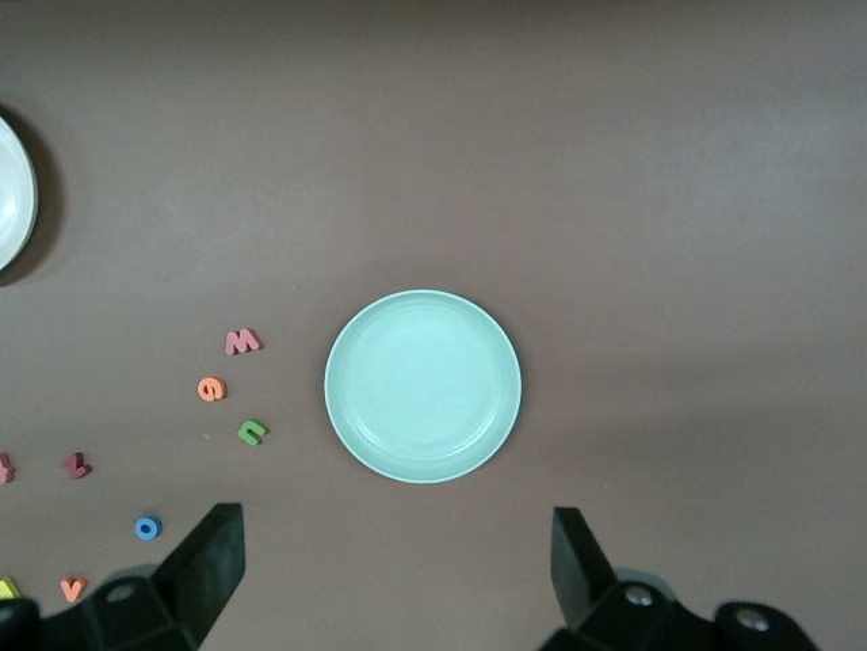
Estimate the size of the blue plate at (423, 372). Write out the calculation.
Actual size: about 19.7 cm
Opposite edges: (325, 386), (520, 386)
Size in pixels = 520 - 325 = 195 px
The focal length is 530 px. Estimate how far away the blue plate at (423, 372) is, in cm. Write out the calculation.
Depth = focal length * actual size / size in pixels = 530 * 19.7 / 195 = 53.5 cm
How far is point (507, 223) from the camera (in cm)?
53.4
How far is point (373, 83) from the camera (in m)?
0.52
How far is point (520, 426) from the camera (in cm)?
55.5
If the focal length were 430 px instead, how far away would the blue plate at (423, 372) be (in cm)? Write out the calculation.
Depth = focal length * actual size / size in pixels = 430 * 19.7 / 195 = 43.4 cm
